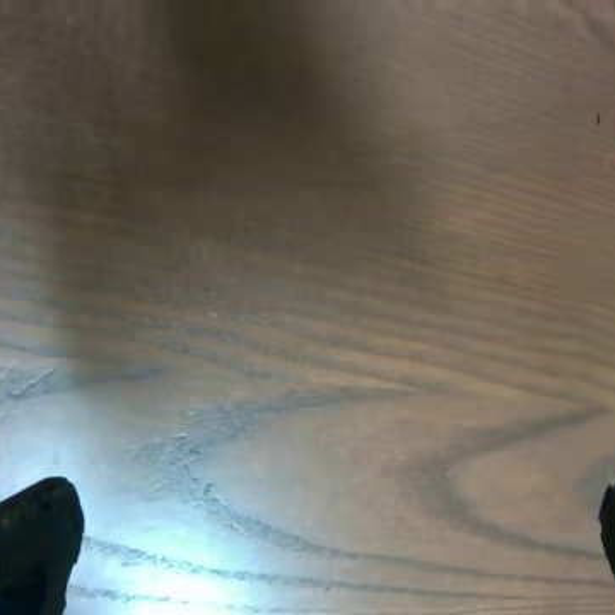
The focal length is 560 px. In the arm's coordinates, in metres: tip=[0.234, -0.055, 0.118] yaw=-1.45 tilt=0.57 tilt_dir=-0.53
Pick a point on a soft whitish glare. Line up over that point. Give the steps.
Soft whitish glare: at (118, 573)
Spot straight below the gripper: (220, 391)
Error right in the picture ≈ -0.037 m
Error up in the picture ≈ -0.066 m
Picture right, in the arm's axes = (cos(yaw), sin(yaw)) = (cos(-1.45), sin(-1.45)) = (0.121, -0.993)
Picture up, in the arm's axes = (-sin(yaw), cos(yaw)) = (0.993, 0.121)
Move = error right × picture right + error up × picture up = -0.037 × (0.121, -0.993) + (-0.066) × (0.993, 0.121) = (-0.070, 0.029) m
New position = tip + move = (0.234, -0.055) + (-0.070, 0.029) = (0.164, -0.026) m
Distance to move = √((-0.070)² + 0.029²) = 0.076 m
Lined up before moving (within 0.02 m)? 0.076 ≥ 0.02, so no
